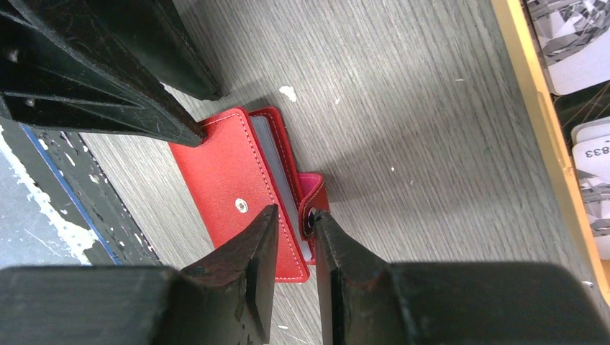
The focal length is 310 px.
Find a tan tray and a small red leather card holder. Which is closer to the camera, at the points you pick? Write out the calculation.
Tan tray: pixel (570, 203), depth ≈ 9.8 cm
Small red leather card holder: pixel (231, 181), depth ≈ 17.4 cm
Compare the depths: 9.8 < 17.4
Closer: tan tray
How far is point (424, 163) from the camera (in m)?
0.15
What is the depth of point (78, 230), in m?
0.31
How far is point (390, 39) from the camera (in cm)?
13.7
